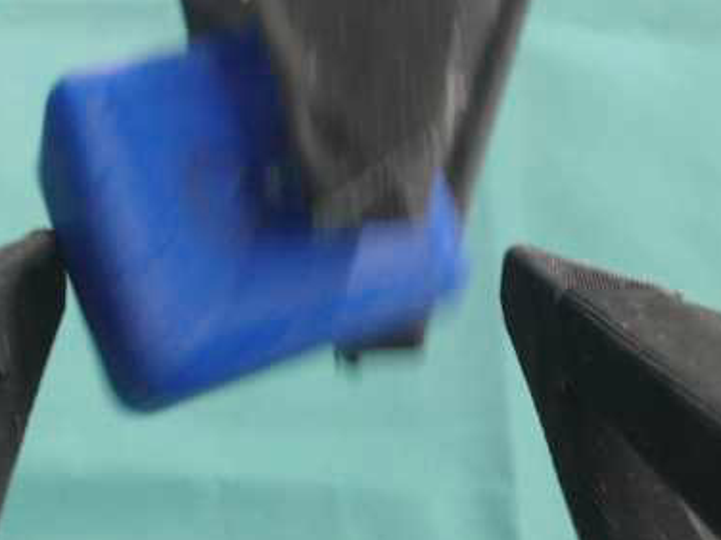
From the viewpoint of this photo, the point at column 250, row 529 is 43 cm away.
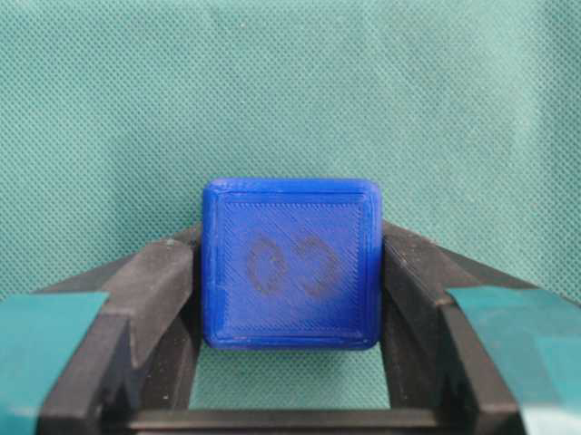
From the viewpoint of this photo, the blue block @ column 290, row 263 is 13 cm away.
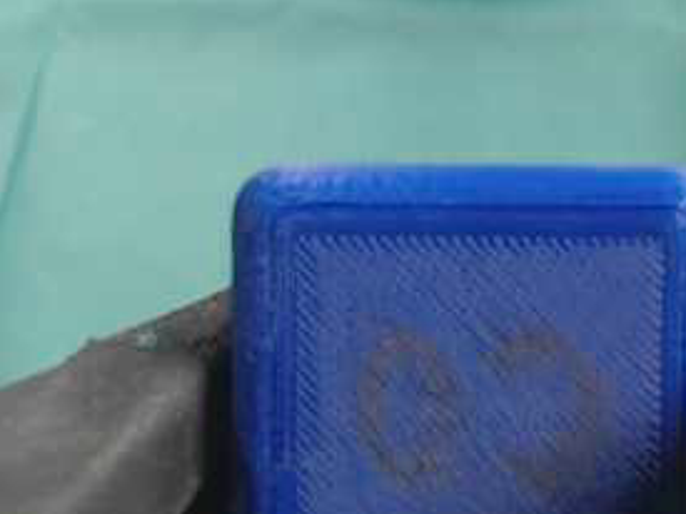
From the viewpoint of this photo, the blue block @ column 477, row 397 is 14 cm away.
